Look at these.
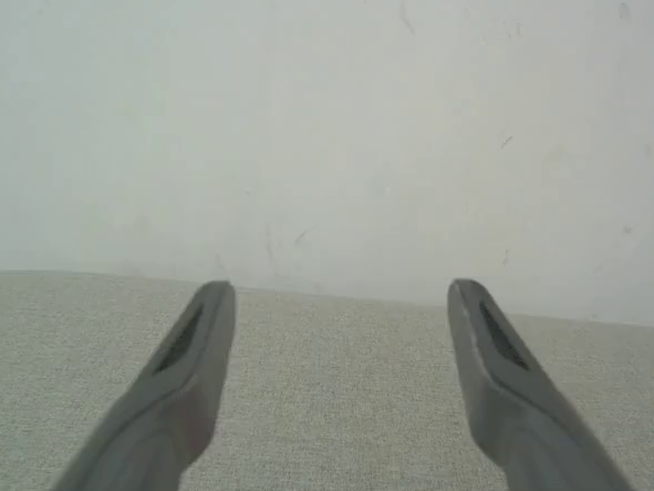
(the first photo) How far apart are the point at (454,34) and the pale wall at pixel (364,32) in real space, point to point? 83 mm
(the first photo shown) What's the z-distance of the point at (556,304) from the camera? 609 mm
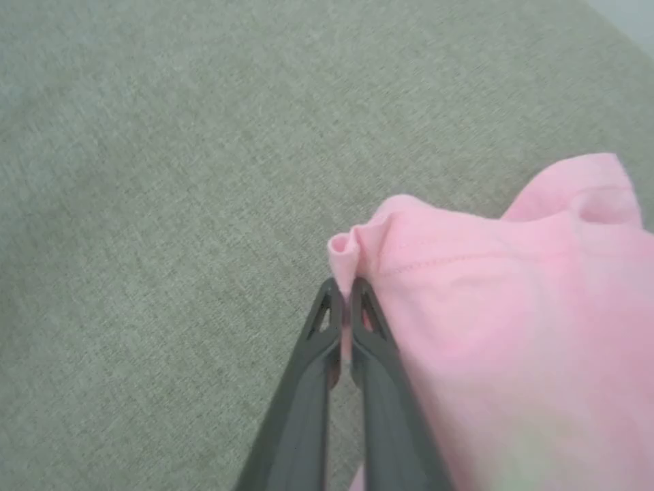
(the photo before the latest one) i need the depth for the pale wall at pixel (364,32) 494 mm
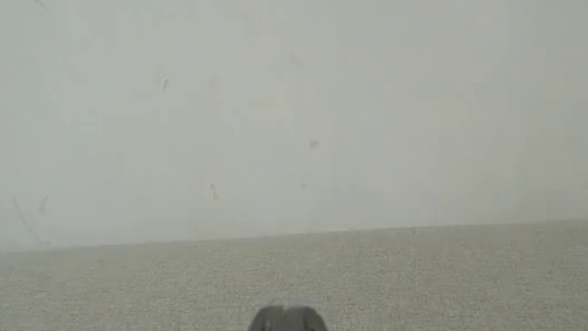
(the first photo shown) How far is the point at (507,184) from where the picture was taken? 551 mm
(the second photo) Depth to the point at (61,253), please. 141 mm
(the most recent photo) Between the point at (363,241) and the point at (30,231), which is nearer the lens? the point at (363,241)
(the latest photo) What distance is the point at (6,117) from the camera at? 647 mm
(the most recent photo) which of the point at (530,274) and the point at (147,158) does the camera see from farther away the point at (147,158)
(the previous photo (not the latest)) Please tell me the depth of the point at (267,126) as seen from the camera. 152 mm
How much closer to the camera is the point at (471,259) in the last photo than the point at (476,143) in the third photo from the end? 139 mm
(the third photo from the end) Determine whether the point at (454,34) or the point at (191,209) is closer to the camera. the point at (454,34)
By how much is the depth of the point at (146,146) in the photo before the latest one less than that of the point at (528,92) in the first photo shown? 357 mm
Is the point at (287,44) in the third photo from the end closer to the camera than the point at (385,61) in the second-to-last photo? no
